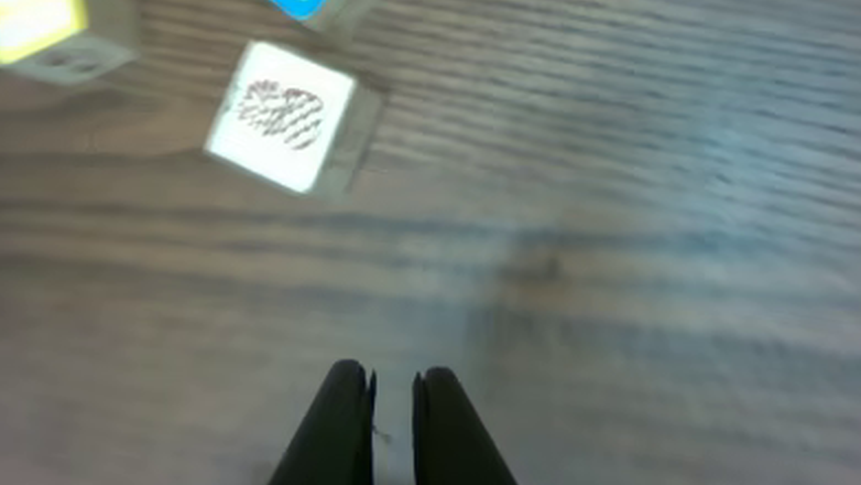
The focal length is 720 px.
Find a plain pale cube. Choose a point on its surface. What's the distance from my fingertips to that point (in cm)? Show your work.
Where the fingertips would meet: at (414, 403), depth ≈ 9.5 cm
Plain pale cube: at (298, 113), depth ≈ 17.9 cm
Ahead = object depth − fingertip depth = 17.9 − 9.5 = 8.4 cm
Right of the fingertips ≈ -2.9 cm
Down from the fingertips ≈ -4.2 cm
Distance = √(ahead² + right² + down²) = √(8.4² + (-2.9)² + (-4.2)²) = 9.8 cm
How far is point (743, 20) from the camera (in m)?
0.186
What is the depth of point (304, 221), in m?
0.207
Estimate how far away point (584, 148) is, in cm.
19.2
